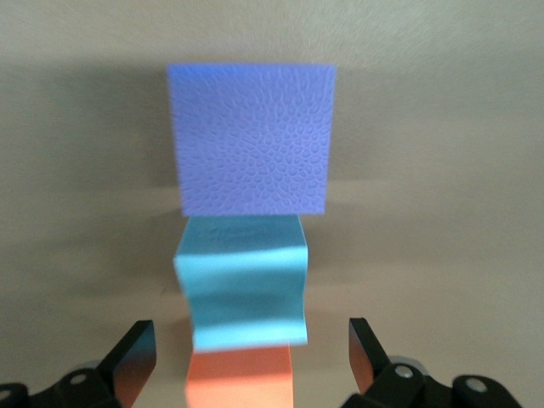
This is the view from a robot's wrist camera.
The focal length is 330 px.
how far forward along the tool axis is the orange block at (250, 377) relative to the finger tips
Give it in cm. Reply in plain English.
Along the tool axis, the orange block at (250, 377) sits beyond the tool tip by 2.5 centimeters.
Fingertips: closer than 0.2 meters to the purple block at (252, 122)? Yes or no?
Yes
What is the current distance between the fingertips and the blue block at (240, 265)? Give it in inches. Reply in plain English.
Measured from the fingertips, the blue block at (240, 265) is 1.7 inches away.
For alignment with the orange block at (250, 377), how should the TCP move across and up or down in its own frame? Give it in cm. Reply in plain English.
Aligning the claw with the orange block at (250, 377) in the end effector's frame takes 0.3 centimeters to the left and 4.6 centimeters down.
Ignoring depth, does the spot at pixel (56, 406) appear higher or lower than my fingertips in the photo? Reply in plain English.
The spot at pixel (56, 406) is lower in the photo.
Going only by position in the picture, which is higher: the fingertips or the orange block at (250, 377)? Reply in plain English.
In the picture, the fingertips appear higher than the orange block at (250, 377).
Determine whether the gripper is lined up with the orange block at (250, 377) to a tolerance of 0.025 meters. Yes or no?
No
